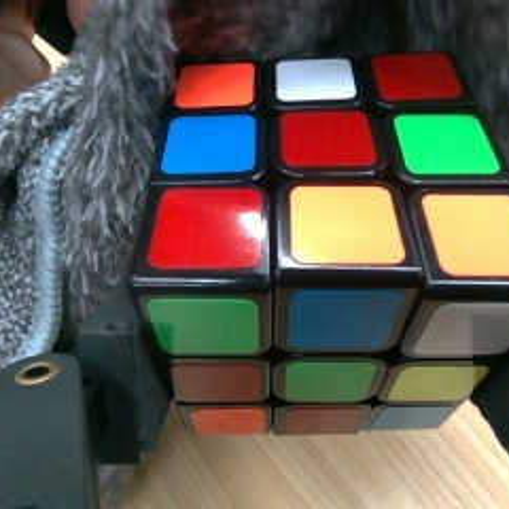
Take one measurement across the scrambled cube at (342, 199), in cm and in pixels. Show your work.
Real size ≈ 8.1 cm
Opposite edges: (336, 58), (354, 433)
Apparent size = √((354 − 336)² + (433 − 58)²) = 375 px
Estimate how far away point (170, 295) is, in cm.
6.6
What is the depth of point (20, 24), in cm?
14.6
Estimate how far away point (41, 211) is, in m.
0.121
